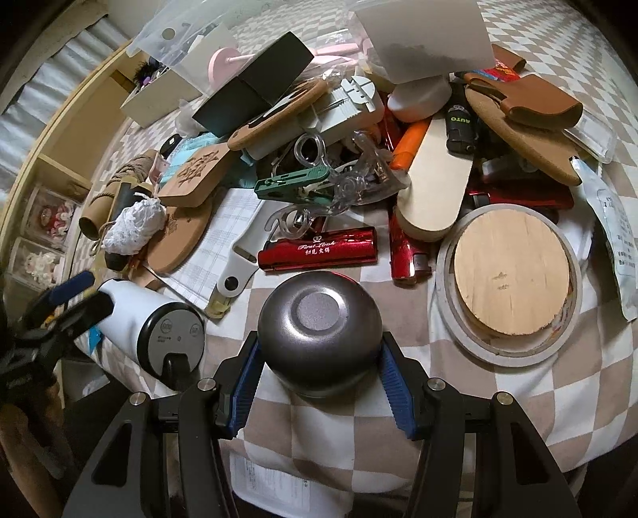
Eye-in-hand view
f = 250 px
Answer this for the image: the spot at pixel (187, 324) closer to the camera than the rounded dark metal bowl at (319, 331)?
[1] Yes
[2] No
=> 2
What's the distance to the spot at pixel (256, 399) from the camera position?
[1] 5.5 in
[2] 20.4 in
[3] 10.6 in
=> 1
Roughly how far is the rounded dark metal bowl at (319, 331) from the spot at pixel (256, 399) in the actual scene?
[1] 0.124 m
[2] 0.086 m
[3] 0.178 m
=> 2
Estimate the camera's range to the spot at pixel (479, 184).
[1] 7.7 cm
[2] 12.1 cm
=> 2
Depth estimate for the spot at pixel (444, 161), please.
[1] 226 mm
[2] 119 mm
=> 2
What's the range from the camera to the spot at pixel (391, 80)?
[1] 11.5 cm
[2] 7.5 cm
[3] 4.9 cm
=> 1
